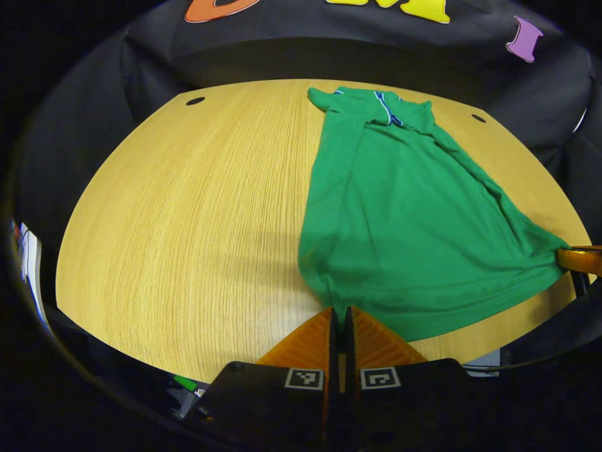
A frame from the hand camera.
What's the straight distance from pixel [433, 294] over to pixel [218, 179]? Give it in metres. Just about 0.270 m.
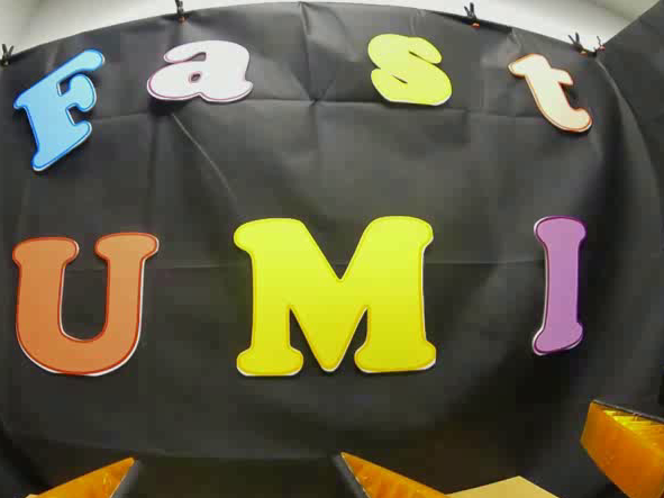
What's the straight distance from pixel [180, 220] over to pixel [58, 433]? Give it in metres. Just about 0.480 m.
